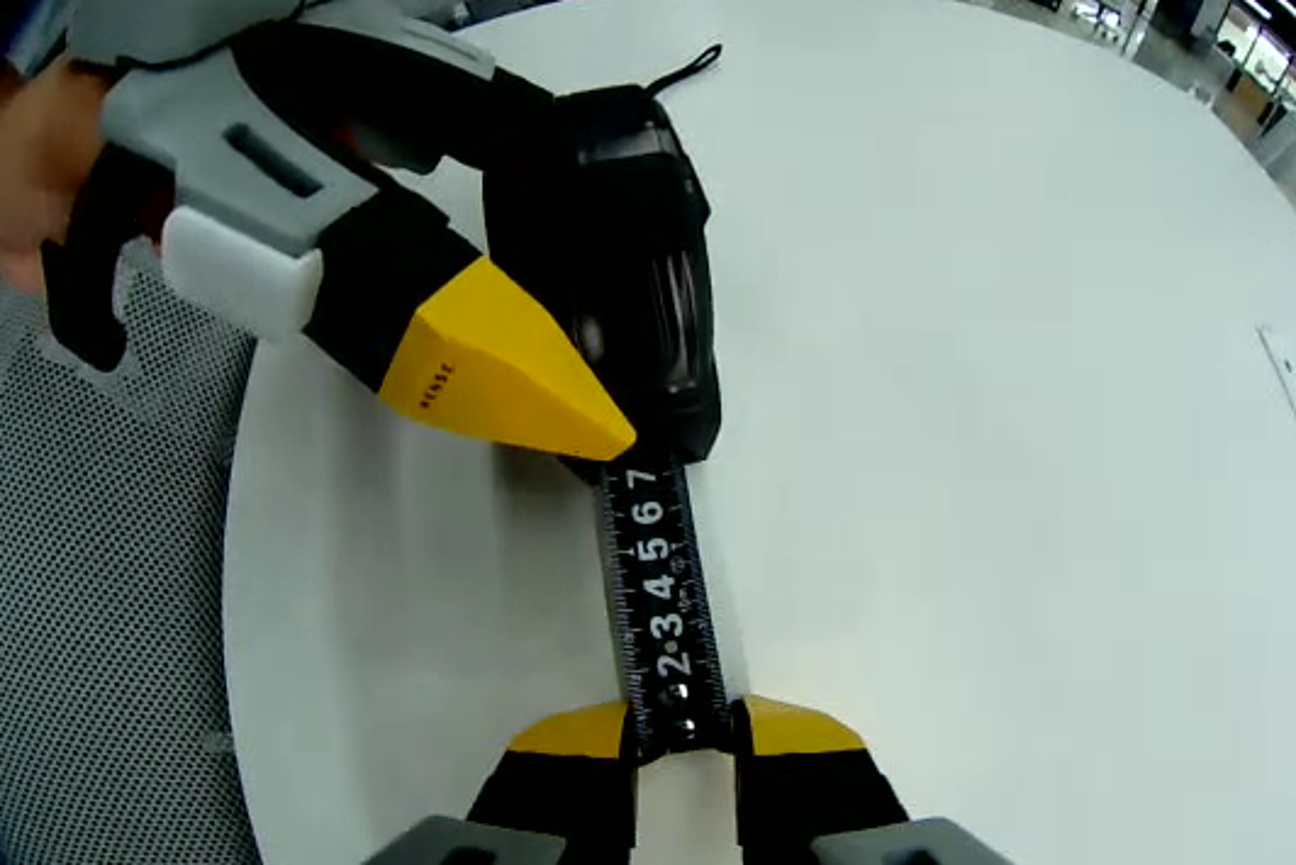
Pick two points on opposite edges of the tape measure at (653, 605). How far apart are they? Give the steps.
Real size ≈ 2.3 cm
Edges: (609, 614), (705, 596)
Apparent size = √((705 - 609)² + (614 - 596)²) = 98 px
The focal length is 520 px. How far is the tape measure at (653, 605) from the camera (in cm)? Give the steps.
Distance = focal length × real size / apparent size = 520 × 2.3 / 98 = 12.2 cm
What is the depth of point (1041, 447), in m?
0.15
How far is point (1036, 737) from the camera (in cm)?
11.4
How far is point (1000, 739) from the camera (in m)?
0.12
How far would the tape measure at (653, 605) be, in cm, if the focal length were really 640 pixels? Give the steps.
Distance = focal length × real size / apparent size = 640 × 2.3 / 98 = 15.0 cm
